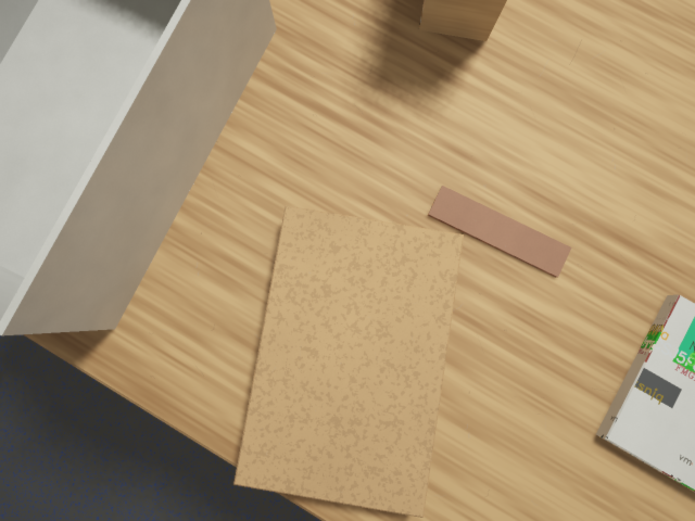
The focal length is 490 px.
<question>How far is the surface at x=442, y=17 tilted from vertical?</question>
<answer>Around 0 degrees</answer>
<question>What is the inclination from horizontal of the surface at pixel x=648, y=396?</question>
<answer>Around 0 degrees</answer>
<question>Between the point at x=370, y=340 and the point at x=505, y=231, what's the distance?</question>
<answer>Around 11 cm</answer>
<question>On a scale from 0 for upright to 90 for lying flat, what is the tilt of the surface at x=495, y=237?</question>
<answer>Around 90 degrees</answer>
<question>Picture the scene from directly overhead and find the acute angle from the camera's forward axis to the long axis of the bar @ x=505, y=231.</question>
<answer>Around 63 degrees</answer>
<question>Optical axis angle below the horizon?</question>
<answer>Around 84 degrees</answer>
